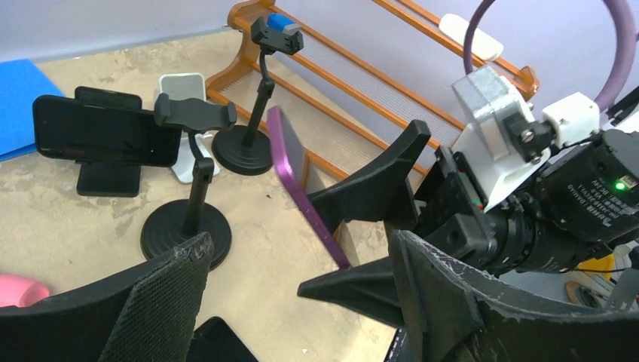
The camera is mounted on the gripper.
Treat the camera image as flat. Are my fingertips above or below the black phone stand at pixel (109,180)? below
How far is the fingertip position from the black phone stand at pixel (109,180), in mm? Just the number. 396
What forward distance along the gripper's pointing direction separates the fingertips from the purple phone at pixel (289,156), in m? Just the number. 0.041
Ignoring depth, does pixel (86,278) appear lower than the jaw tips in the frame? yes
